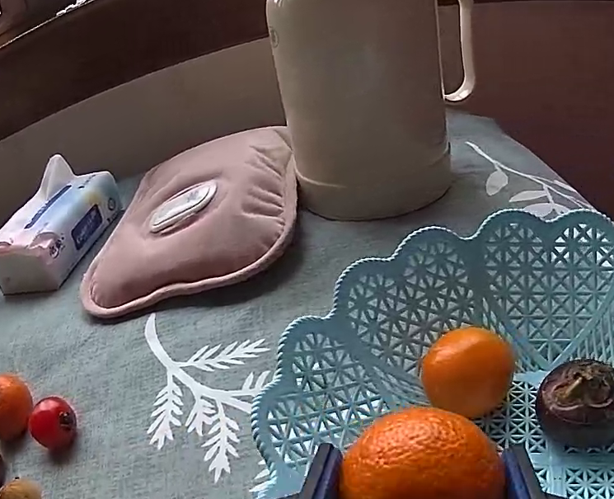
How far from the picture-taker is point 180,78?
573mm

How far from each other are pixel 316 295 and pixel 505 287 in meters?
0.114

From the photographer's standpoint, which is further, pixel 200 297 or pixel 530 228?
pixel 200 297

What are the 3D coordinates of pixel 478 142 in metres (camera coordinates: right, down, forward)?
(0.153, -0.102, 0.443)

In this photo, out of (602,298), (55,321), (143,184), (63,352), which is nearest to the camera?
(602,298)

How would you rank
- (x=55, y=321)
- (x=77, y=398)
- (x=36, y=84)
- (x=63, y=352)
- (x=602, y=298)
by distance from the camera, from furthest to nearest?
1. (x=36, y=84)
2. (x=55, y=321)
3. (x=63, y=352)
4. (x=77, y=398)
5. (x=602, y=298)

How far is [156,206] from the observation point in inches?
15.61

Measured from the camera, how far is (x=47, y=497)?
22.6cm

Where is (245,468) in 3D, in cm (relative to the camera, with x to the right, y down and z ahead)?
(-3.1, 9.6, 21.2)

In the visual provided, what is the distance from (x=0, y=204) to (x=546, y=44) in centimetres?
75.4

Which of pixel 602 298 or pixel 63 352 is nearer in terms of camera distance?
pixel 602 298

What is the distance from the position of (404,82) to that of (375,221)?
10.1 cm

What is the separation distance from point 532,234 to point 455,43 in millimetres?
431

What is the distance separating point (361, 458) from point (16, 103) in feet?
2.127

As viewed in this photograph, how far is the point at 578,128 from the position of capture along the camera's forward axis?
63.2 centimetres

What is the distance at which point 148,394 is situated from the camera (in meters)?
0.267

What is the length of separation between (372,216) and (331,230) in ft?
0.106

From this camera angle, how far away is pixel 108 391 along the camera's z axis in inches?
11.02

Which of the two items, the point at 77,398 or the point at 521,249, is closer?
the point at 521,249

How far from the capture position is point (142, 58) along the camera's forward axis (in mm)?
556

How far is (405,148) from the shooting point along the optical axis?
1.150 feet

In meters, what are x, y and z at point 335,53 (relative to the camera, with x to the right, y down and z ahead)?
(0.013, -0.130, 0.319)

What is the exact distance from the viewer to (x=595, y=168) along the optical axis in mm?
662
